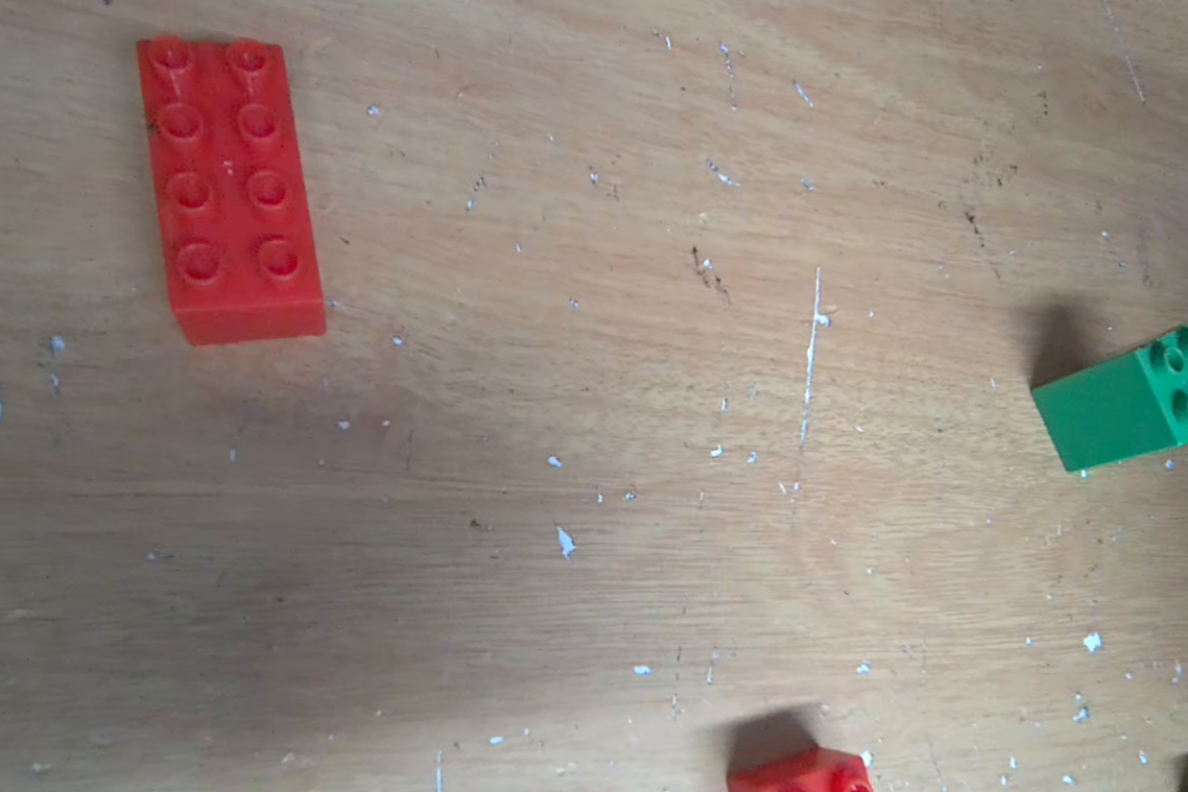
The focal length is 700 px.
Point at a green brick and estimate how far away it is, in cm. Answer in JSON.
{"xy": [1151, 399], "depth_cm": 22.6}
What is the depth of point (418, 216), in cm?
19.7
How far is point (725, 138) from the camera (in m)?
0.238
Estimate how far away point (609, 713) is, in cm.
18.7
